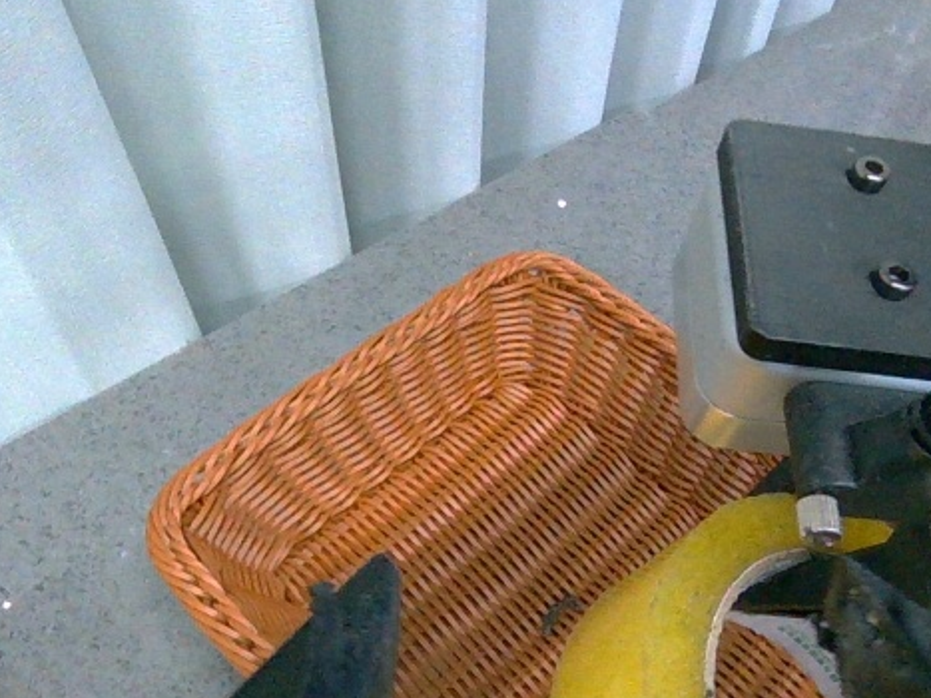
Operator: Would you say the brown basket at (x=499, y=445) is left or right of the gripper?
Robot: left
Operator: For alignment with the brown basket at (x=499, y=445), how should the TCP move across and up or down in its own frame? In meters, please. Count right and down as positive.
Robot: -0.024, 0.142
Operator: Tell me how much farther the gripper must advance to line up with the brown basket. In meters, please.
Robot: 0.276
